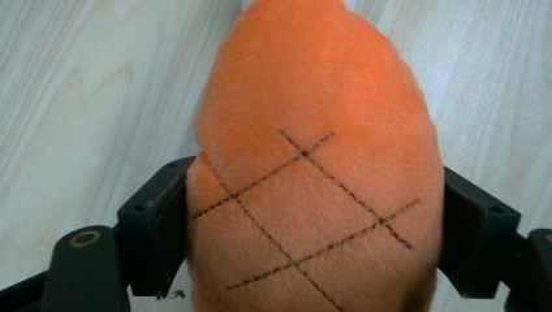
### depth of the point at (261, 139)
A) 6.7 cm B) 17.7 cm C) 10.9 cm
A

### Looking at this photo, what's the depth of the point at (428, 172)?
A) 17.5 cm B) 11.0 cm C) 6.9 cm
C

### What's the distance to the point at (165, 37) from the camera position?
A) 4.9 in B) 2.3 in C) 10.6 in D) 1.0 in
A

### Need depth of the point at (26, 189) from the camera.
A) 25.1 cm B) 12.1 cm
B

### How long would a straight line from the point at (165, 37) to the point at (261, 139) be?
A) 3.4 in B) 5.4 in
A

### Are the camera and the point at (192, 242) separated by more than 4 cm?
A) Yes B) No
A

